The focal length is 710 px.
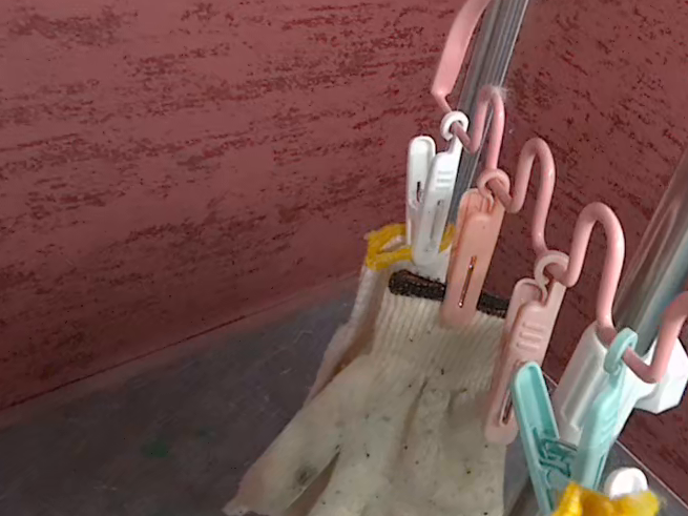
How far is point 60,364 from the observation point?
0.713 meters

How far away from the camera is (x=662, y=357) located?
0.204 meters

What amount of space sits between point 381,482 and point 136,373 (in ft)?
1.459

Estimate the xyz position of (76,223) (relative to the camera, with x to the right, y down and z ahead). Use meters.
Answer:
(-0.203, -0.027, 0.630)

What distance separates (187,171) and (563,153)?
40.9cm

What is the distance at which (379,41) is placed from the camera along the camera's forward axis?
71.4 cm

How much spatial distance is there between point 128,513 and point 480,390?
412 millimetres

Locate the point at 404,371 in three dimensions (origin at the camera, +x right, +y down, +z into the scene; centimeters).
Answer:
(3.0, 4.7, 32.0)

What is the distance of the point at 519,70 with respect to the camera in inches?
31.91

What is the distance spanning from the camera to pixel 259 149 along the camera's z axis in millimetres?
700

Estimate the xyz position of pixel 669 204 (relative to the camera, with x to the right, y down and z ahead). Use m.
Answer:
(0.097, -0.015, 0.195)

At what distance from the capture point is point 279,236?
786mm

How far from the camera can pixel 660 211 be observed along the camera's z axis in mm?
201

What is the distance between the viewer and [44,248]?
626 millimetres

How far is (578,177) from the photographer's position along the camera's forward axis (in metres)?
0.782
